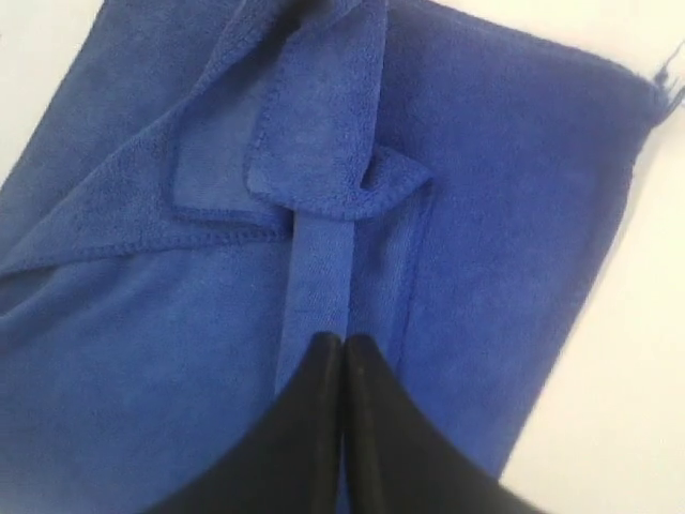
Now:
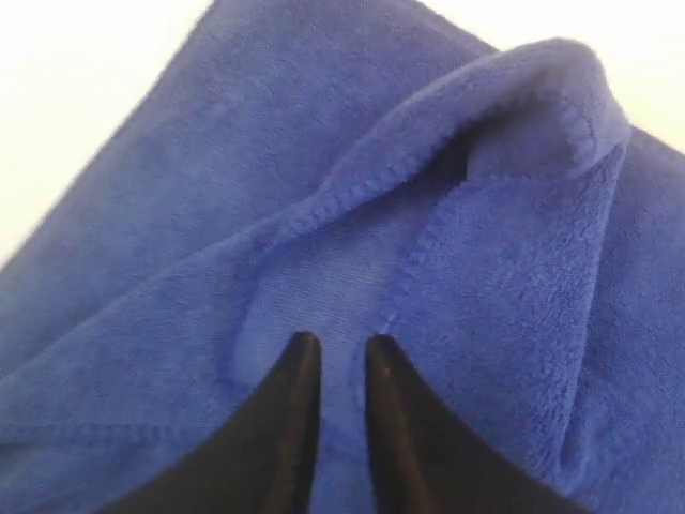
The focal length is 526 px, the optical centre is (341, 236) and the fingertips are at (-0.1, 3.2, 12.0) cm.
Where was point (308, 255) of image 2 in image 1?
[212, 118]
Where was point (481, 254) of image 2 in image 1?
[307, 83]
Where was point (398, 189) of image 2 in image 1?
[251, 53]
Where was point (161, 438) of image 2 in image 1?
[136, 249]
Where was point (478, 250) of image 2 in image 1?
[305, 81]
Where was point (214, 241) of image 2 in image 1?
[148, 124]
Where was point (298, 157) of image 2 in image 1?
[196, 60]
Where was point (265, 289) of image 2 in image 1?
[187, 145]
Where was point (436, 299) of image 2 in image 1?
[285, 118]
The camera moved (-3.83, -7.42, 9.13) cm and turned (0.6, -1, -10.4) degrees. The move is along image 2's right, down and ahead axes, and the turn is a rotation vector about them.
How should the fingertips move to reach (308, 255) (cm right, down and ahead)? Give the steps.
Same point in image 1: (212, 118)
Lens distortion: small
Corrected for the turn = (212, 118) rotated by (-0.6, 1, 10.4) degrees = (245, 104)
Parallax in y = 104 - 255 = -151 px
Pixels from centre = 104 - 236 = -132 px
Depth = (focal length × move down - pixels from centre × move ahead) / parallax = (526 × (-7.42) - (-132) × 9.13) / (-151) = (-3902.92 - (-1205.16)) / (-151) = -2697.76 / (-151) = 17.9 cm
Right of the camera = (x - centre x) × depth / focal length = (308 - 341) × 17.9 / 526 = -1.1 cm
Down from the camera = (y - centre y) × depth / focal length = (255 - 236) × 17.9 / 526 = 0.6 cm
From the fingertips = (right, down, depth) - fingertips = (-1.1, 0.6, 17.9) - (-0.1, 3.2, 12.0) = (-1.0, -2.6, 5.9) cm
Between the fingers? no
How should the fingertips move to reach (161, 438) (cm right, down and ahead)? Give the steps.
Same point in image 1: (136, 249)
Lens distortion: small
Corrected for the turn = (136, 249) rotated by (-0.6, 1, 10.4) degrees = (147, 218)
Parallax in y = 218 - 438 = -220 px
Pixels from centre = 218 - 236 = -18 px
Depth = (focal length × move down - pixels from centre × move ahead) / parallax = (526 × (-7.42) - (-18) × 9.13) / (-220) = (-3902.92 - (-164.34)) / (-220) = -3738.58 / (-220) = 17.0 cm
Right of the camera = (x - centre x) × depth / focal length = (161 - 341) × 17.0 / 526 = -5.8 cm
Down from the camera = (y - centre y) × depth / focal length = (438 - 236) × 17.0 / 526 = 6.5 cm
From the fingertips = (right, down, depth) - fingertips = (-5.8, 6.5, 17.0) - (-0.1, 3.2, 12.0) = (-5.7, 3.3, 5.0) cm
Between the fingers? no
